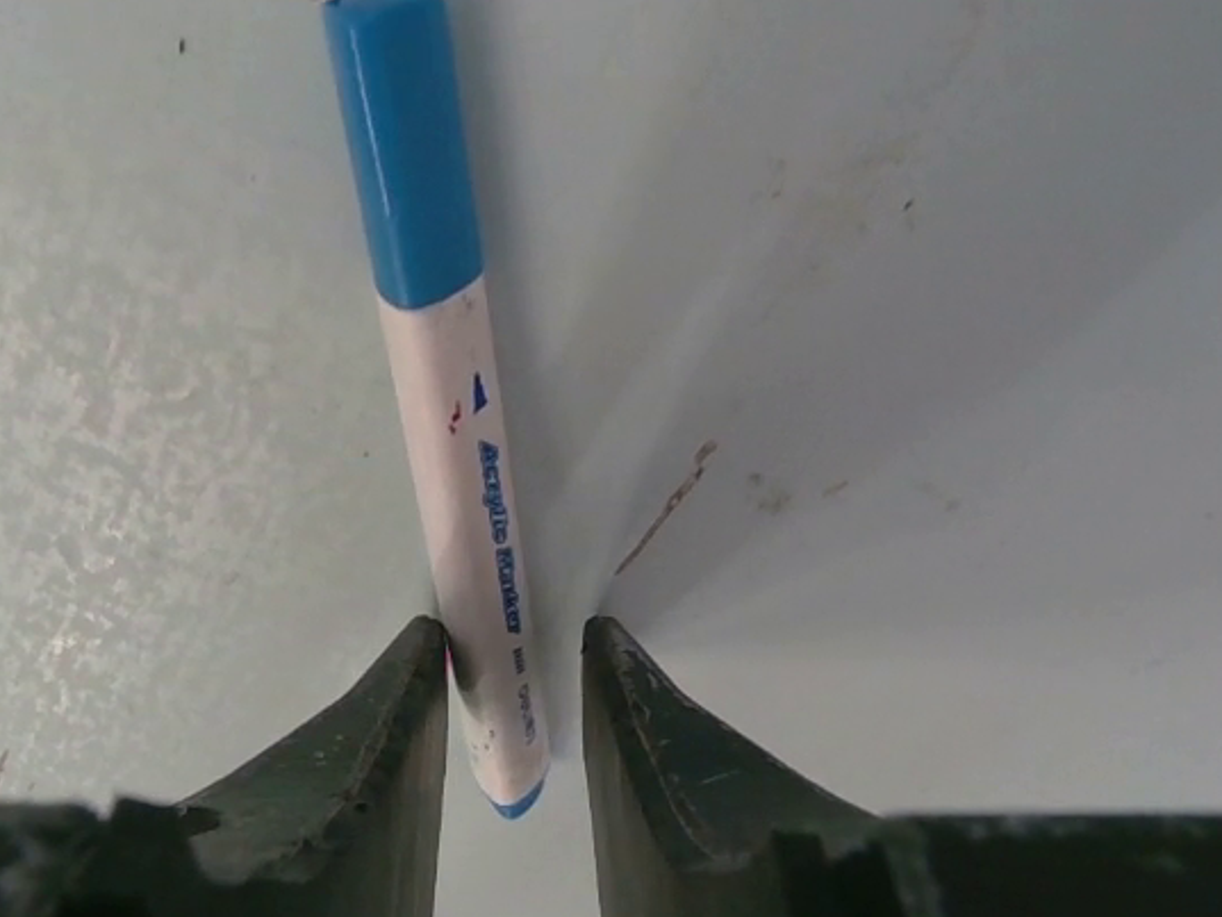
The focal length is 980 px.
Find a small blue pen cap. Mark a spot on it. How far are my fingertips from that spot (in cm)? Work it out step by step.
Where the fingertips would meet: at (510, 631), depth ≈ 14.9 cm
Small blue pen cap: at (390, 39), depth ≈ 9.3 cm
Forward = object depth - fingertip depth = 9.3 - 14.9 = -5.6 cm
Right of the fingertips ≈ -1.1 cm
Down from the fingertips ≈ -6.3 cm
Distance = √(forward² + right² + down²) = √((-5.6)² + (-1.1)² + (-6.3)²) = 8.5 cm
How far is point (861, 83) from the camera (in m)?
0.10
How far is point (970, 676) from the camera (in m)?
0.15
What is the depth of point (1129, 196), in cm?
10.4
